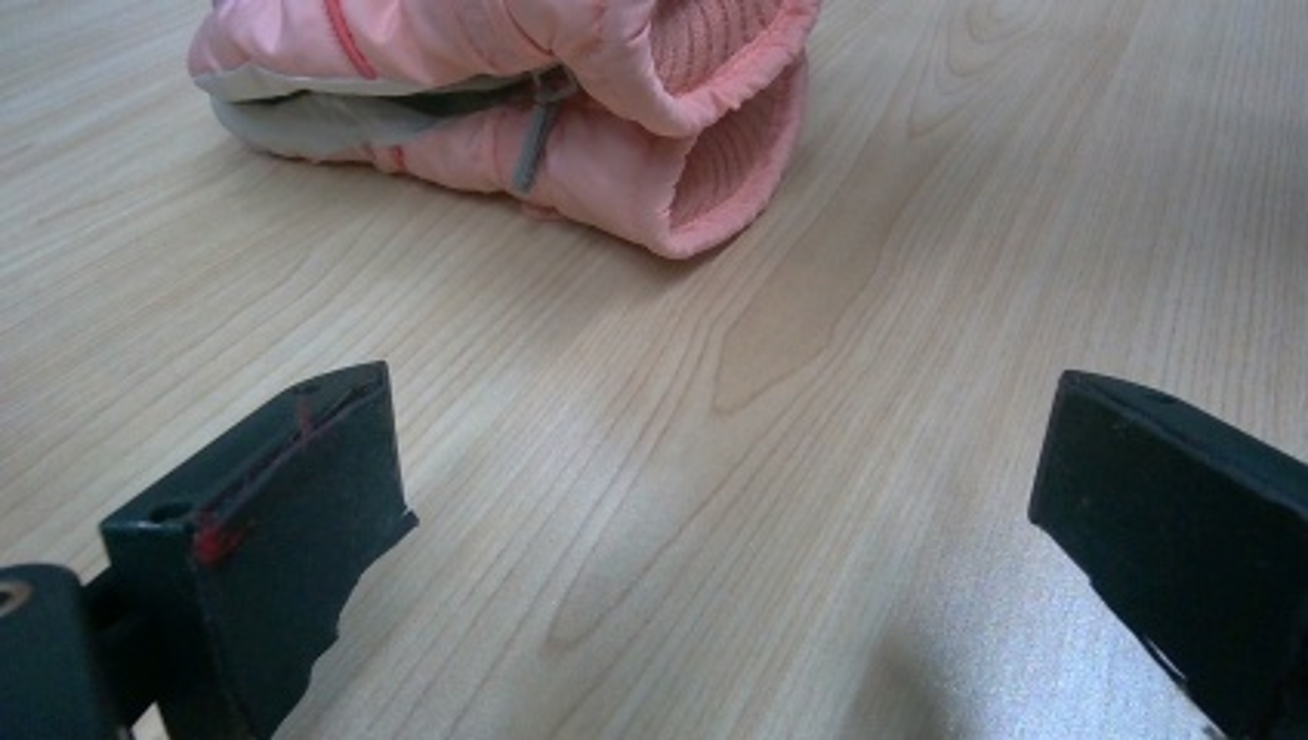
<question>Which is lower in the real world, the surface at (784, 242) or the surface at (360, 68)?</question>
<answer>The surface at (784, 242).</answer>
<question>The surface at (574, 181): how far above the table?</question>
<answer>Around 2.0 cm.</answer>
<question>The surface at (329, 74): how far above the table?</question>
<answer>Around 4.0 cm.</answer>
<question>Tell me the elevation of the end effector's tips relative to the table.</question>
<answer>Around 2.7 cm.</answer>
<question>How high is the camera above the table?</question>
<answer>Around 11.8 cm.</answer>
